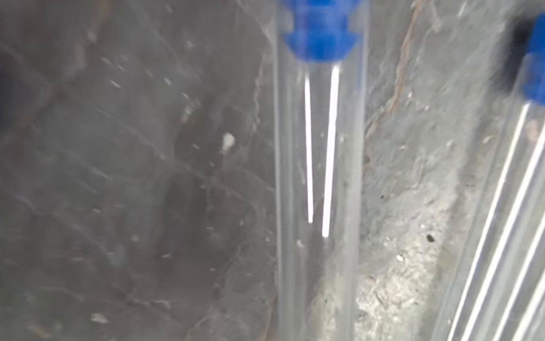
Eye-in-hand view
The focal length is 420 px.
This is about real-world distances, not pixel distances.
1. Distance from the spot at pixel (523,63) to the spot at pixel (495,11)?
1.5 cm
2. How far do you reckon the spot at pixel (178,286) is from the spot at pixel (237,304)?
2.0 cm
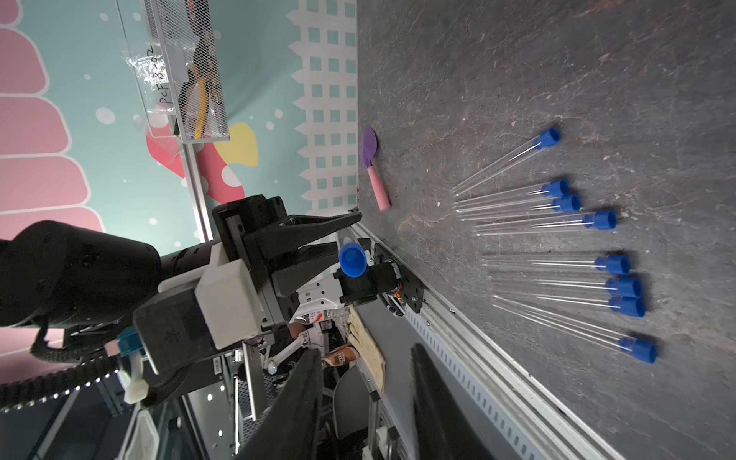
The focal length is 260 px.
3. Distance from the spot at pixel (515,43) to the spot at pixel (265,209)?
31.3 cm
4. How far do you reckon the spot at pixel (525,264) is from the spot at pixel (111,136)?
80.9 cm
